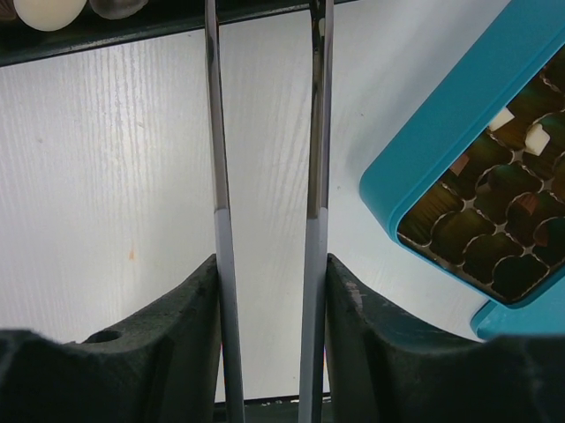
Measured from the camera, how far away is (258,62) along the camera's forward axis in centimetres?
23.3

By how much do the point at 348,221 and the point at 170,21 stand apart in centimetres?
19.5

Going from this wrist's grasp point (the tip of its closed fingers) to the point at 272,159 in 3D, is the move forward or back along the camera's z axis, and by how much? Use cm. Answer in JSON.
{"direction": "forward", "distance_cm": 12.1}

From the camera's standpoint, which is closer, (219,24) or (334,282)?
(334,282)

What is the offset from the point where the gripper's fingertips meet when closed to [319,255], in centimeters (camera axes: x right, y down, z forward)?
(1.6, -0.5, -2.3)

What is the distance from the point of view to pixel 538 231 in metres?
0.31

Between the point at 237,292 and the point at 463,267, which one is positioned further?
the point at 237,292

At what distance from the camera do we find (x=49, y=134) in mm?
231

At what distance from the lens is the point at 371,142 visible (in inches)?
11.00

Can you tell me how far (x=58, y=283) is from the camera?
0.948 ft

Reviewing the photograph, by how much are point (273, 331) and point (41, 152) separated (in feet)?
0.81

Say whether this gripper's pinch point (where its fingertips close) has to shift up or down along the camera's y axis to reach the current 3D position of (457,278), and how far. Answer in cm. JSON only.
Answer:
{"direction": "down", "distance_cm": 3.2}

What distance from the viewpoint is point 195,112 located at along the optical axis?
0.24m

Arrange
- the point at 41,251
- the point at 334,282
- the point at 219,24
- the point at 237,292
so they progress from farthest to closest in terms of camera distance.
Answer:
the point at 237,292 > the point at 41,251 > the point at 219,24 > the point at 334,282

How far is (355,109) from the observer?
0.863 ft

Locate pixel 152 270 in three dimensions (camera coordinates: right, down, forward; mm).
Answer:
(-103, 47, 301)

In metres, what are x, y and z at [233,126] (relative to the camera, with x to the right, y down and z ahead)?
(-0.032, -0.056, 0.251)

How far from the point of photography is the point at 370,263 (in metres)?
0.34

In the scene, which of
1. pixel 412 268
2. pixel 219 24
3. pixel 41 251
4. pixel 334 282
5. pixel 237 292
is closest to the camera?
pixel 334 282

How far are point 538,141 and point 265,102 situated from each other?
190 millimetres

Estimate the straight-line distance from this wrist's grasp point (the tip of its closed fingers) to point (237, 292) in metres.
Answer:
0.20

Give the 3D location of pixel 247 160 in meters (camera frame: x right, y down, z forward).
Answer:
(-0.024, -0.035, 0.267)

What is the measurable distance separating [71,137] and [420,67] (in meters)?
0.23

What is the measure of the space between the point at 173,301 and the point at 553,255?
13.33 inches

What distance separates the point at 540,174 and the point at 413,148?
0.316 feet

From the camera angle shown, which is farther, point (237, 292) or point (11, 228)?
point (237, 292)

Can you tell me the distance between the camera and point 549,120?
258mm
